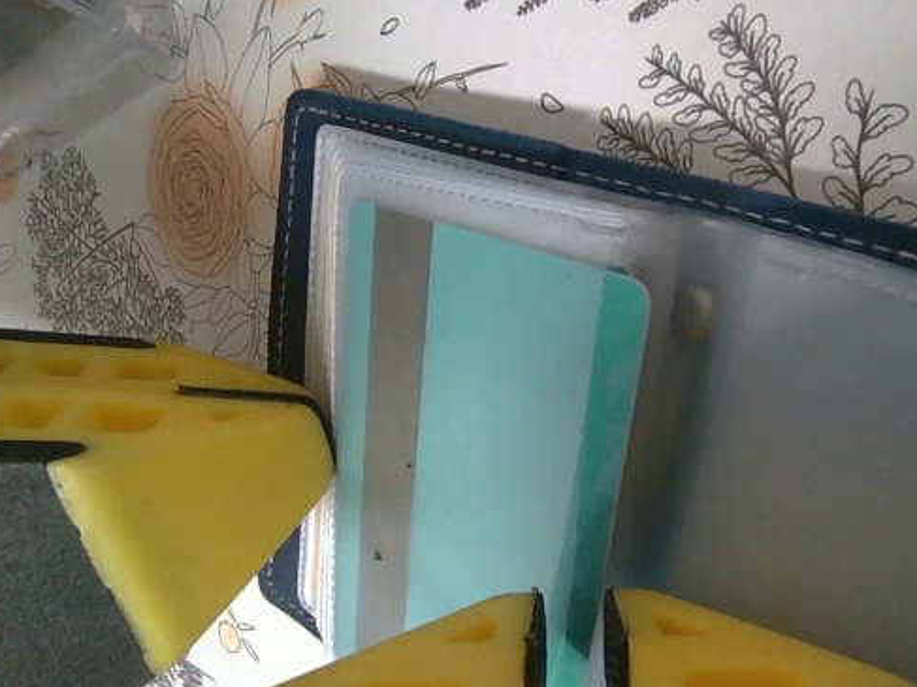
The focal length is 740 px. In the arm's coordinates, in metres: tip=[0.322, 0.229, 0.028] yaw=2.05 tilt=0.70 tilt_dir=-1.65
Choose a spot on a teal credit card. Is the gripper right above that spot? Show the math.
Teal credit card: pixel (492, 349)
Where the gripper would land: (584, 618)
Offset right in the picture ≈ -0.012 m
Offset up in the picture ≈ 0.035 m
Picture right, in the arm's axes = (cos(yaw), sin(yaw)) = (cos(2.05), sin(2.05)) = (-0.461, 0.887)
Picture up, in the arm's axes = (-sin(yaw), cos(yaw)) = (-0.887, -0.461)
Move = offset right × picture right + offset up × picture up = -0.012 × (-0.461, 0.887) + 0.035 × (-0.887, -0.461) = (-0.026, -0.027) m
Goal = tip + move = (0.322, 0.229) + (-0.026, -0.027) = (0.296, 0.202) m
Length of the move = √((-0.026)² + (-0.027)²) = 0.037 m
Lined up (within 0.02 m)? 0.037 ≥ 0.02, so no
